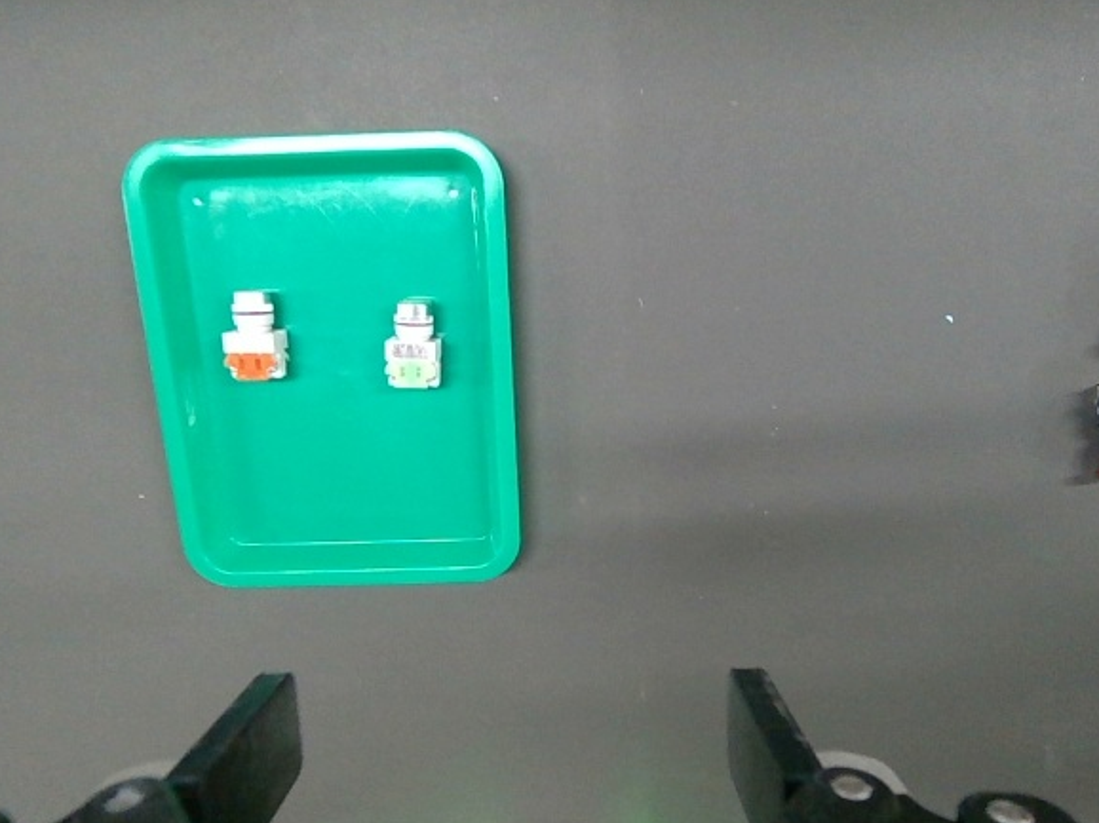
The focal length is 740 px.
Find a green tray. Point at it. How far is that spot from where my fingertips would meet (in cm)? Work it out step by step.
Where the fingertips would meet: at (516, 720), depth: about 16.4 cm
Green tray: at (322, 476), depth: about 58.4 cm
Forward = object depth - fingertip depth = 58.4 - 16.4 = 42.0 cm
Right of the fingertips: about -18.1 cm
Down from the fingertips: about -3.5 cm
Total distance = sqrt(forward^2 + right^2 + down^2) = sqrt(42.0^2 + (-18.1)^2 + (-3.5)^2) = 45.9 cm
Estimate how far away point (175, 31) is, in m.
0.504
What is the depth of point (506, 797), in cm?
66.3
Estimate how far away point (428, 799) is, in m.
0.664
